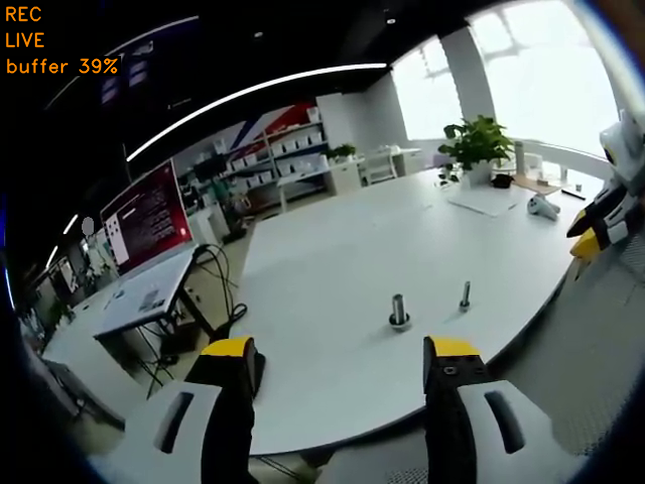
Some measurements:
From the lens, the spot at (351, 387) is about 0.26 m away.
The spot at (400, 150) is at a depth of 3.17 m.
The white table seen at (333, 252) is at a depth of 0.66 m.
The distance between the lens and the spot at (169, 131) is 3.65 m.
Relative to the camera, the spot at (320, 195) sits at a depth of 4.92 m.
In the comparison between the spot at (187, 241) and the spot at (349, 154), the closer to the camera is the spot at (187, 241).
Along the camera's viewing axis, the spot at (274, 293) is 0.54 m out.
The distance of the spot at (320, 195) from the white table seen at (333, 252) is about 4.43 m.
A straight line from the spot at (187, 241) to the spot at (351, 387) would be 0.51 m long.
